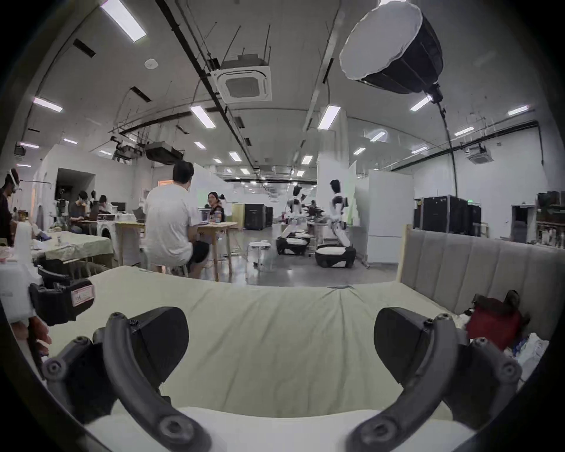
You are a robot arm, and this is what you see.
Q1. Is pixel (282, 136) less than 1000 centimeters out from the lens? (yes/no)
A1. Yes.

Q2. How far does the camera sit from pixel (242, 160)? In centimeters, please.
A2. 815.3

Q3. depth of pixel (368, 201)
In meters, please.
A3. 2.760

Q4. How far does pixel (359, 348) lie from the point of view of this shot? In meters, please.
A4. 0.392

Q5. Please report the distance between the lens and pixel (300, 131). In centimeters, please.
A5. 662.5

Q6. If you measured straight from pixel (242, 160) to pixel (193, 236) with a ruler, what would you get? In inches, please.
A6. 306.3

